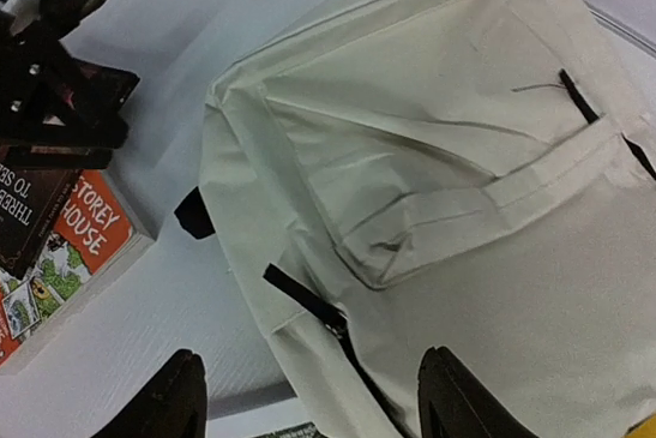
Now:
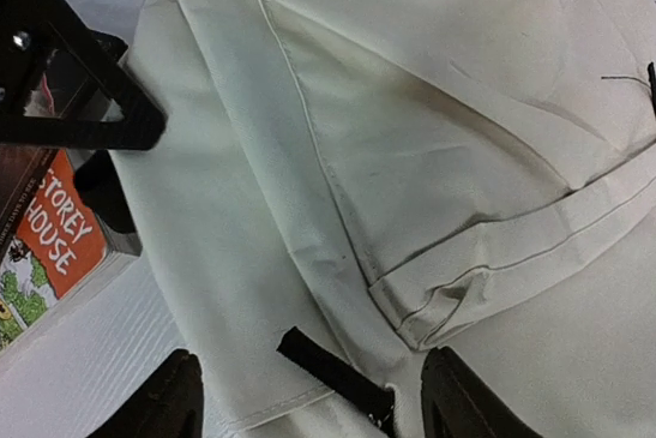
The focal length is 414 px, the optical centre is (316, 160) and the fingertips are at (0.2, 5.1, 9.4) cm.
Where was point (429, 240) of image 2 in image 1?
[369, 213]
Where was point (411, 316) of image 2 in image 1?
[363, 264]
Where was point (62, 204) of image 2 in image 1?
[93, 202]
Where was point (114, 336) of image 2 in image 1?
[140, 311]
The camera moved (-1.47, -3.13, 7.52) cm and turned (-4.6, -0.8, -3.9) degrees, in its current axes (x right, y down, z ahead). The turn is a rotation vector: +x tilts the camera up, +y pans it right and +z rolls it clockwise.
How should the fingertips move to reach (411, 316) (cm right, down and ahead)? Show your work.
In image 1: (363, 264)
Lens distortion: too large to triangulate
Depth by eye ≈ 18.0 cm
Right of the camera ≈ 4.4 cm
Down from the camera ≈ 7.2 cm
Offset = (right, down, depth) − fingertips = (4.4, 7.2, 18.0) − (0.2, 5.1, 9.4) = (4.2, 2.1, 8.6) cm
Is that point where the fingertips would close? no
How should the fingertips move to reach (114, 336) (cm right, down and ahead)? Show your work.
In image 1: (140, 311)
Lens distortion: too large to triangulate
Depth by eye ≈ 22.9 cm
Right of the camera ≈ -13.0 cm
Down from the camera ≈ 11.4 cm
Offset = (right, down, depth) − fingertips = (-13.0, 11.4, 22.9) − (0.2, 5.1, 9.4) = (-13.2, 6.3, 13.5) cm
Is that point where the fingertips would close? no
